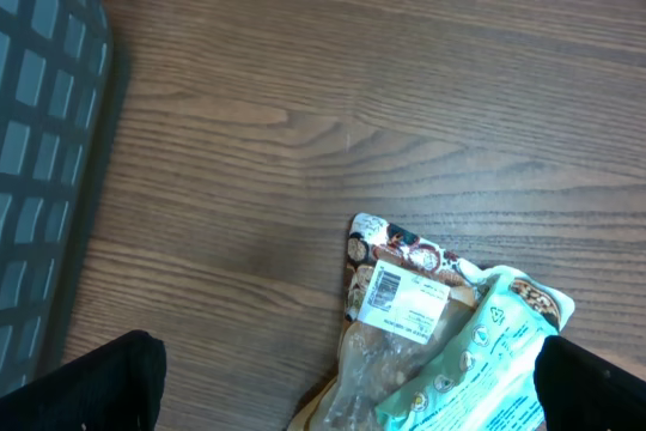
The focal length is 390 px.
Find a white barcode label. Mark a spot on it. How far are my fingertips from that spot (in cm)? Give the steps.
Where the fingertips would meet: at (341, 354), depth ≈ 9.5 cm
White barcode label: at (406, 298), depth ≈ 23.9 cm
Forward = object depth - fingertip depth = 23.9 - 9.5 = 14.4 cm
Right of the fingertips ≈ 3.8 cm
Down from the fingertips ≈ 1.7 cm
Straight-line distance = sqrt(forward^2 + right^2 + down^2) = sqrt(14.4^2 + 3.8^2 + 1.7^2) = 15.0 cm
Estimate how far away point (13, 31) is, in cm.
17.3
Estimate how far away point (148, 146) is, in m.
0.288
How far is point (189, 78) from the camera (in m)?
0.289
